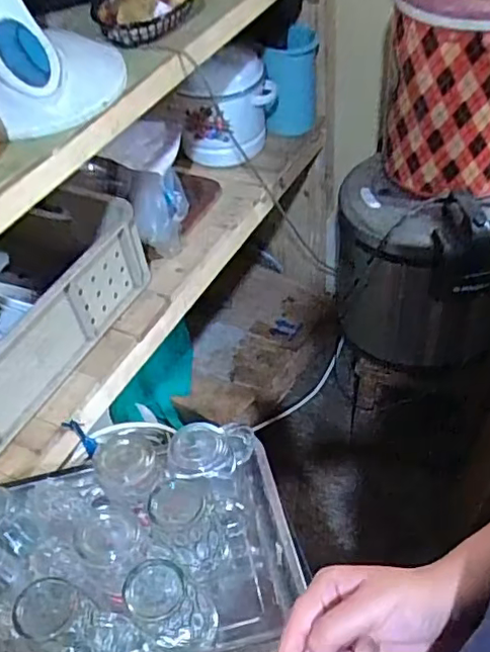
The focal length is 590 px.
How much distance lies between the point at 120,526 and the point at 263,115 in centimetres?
94.6

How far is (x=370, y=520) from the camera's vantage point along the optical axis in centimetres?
142.1

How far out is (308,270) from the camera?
5.595 feet

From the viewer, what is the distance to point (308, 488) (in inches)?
58.75

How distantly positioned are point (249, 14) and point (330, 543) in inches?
43.15

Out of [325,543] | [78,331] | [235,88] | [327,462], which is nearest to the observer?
[78,331]

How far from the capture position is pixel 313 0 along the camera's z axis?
4.195 feet

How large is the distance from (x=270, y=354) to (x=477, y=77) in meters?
0.77

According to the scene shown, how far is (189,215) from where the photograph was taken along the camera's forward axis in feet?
3.76

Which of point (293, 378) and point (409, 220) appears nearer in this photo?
point (409, 220)

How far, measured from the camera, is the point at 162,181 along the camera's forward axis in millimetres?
1101

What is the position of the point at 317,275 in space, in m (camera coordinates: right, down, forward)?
(0.208, -0.127, 1.713)

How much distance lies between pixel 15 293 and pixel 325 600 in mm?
802

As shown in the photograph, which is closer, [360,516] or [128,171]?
[128,171]

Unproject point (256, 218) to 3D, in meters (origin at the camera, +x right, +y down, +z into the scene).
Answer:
(0.026, -0.195, 1.209)

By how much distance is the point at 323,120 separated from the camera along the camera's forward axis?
142.8 centimetres

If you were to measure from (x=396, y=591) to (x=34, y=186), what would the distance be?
0.60 meters

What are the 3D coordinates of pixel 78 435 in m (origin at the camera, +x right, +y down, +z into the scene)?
(-0.250, 0.170, 0.883)

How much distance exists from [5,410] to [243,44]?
751mm

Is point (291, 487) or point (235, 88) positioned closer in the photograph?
point (235, 88)

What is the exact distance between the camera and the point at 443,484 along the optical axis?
1.47 metres

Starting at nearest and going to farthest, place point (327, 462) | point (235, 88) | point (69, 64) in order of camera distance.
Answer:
point (69, 64) < point (235, 88) < point (327, 462)

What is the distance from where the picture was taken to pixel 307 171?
1.48m
